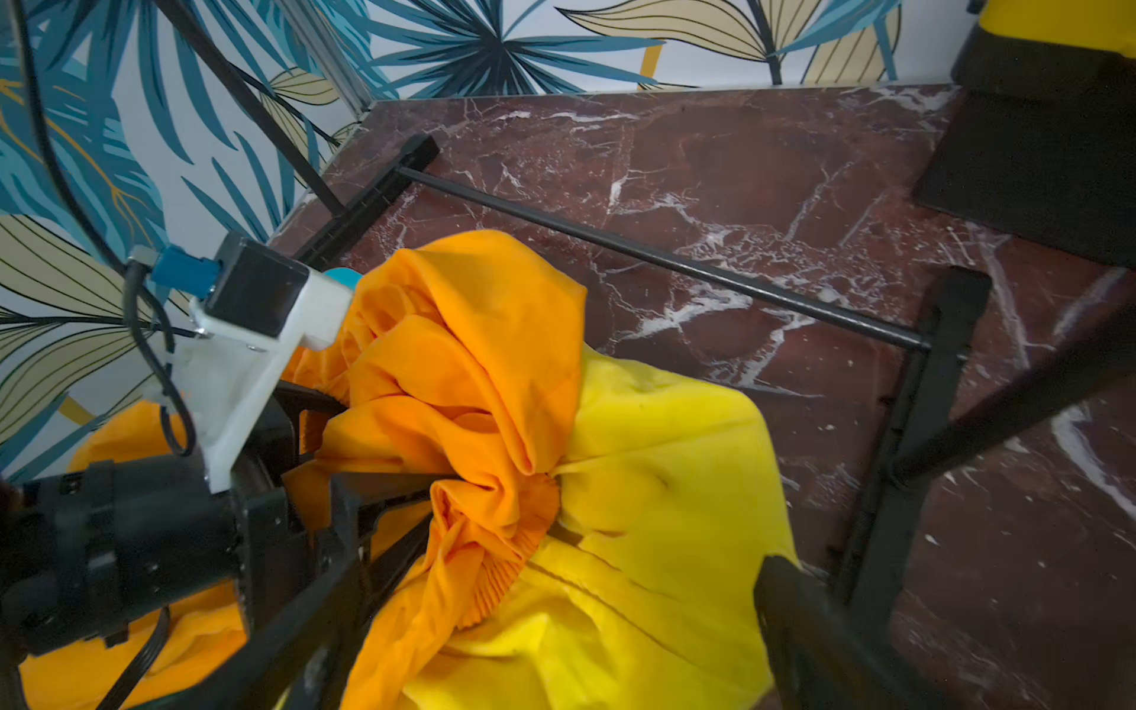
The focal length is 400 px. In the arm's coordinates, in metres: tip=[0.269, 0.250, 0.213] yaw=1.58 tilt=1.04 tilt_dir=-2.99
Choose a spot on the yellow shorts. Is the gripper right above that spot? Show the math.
Yellow shorts: at (663, 442)
Spot straight below the gripper: (616, 598)
Offset right in the image ≈ 0.030 m
Offset up in the image ≈ 0.063 m
Image right, in the arm's axes = (cos(yaw), sin(yaw)) = (cos(1.58), sin(1.58)) = (-0.009, 1.000)
Image up, in the arm's axes = (-sin(yaw), cos(yaw)) = (-1.000, -0.009)
Move = offset right × image right + offset up × image up = 0.030 × (-0.009, 1.000) + 0.063 × (-1.000, -0.009) = (-0.063, 0.029) m
Goal = tip + move = (0.269, 0.250) + (-0.063, 0.029) = (0.206, 0.279) m
Length of the move = √((-0.063)² + 0.029²) = 0.069 m
Lined up (within 0.02 m)? 0.069 ≥ 0.02, so no
